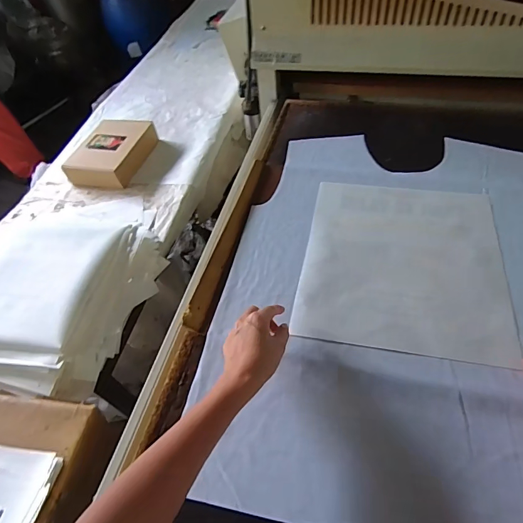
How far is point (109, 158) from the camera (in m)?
1.230
